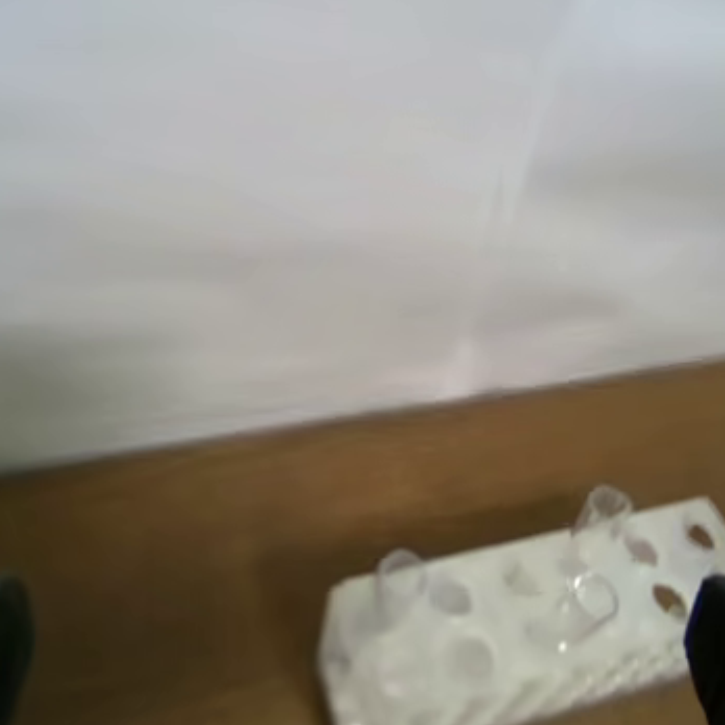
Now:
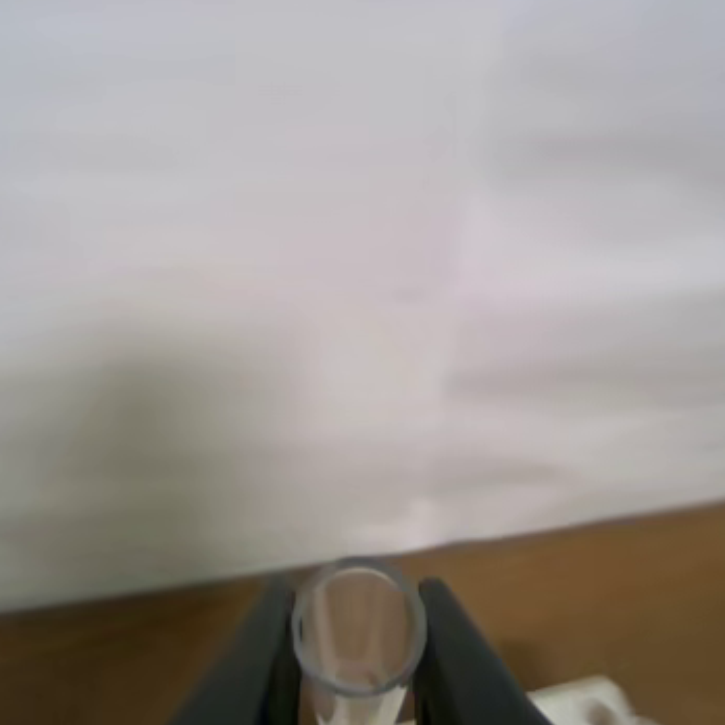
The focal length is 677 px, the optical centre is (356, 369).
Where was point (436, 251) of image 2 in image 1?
out of view
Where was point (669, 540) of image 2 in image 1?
[712, 390]
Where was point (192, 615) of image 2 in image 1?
[212, 471]
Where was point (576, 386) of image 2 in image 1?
[658, 195]
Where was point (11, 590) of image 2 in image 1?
out of view
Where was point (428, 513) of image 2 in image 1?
[473, 356]
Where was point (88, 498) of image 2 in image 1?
[98, 319]
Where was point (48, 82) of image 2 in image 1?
out of view
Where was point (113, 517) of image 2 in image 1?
[125, 347]
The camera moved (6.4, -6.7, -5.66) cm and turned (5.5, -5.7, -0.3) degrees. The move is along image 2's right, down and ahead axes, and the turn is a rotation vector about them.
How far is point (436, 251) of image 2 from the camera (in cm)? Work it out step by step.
Same point in image 1: out of view, so can't triangulate
Estimated depth ~ 31.1 cm
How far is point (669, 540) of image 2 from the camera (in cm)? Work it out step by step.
Same point in image 1: (712, 390)
Lens distortion: small
With the camera's turn undone = (712, 390) rotated by (-5.5, 5.7, 0.3) degrees = (806, 461)
Parallax in x = 806 - 669 = 137 px
Pixels from centre = 806 - 356 = 450 px
Depth = (focal length * move right - pixels from centre * move ahead) / parallax = (677 * 6.4 - 450 * (-5.66)) / 137 = (4332.8 - (-2547)) / 137 = 6879.8 / 137 = 50.2 cm
